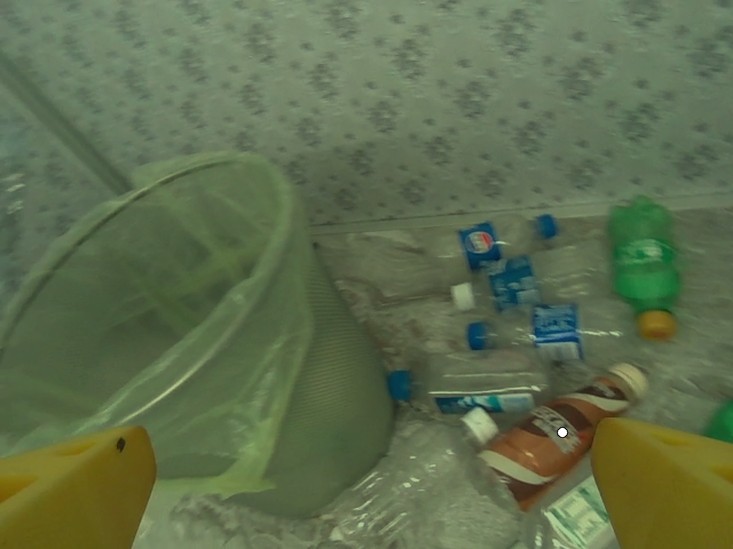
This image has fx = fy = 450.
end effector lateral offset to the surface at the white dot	6.2 inches to the right
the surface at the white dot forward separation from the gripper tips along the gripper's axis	8.0 inches
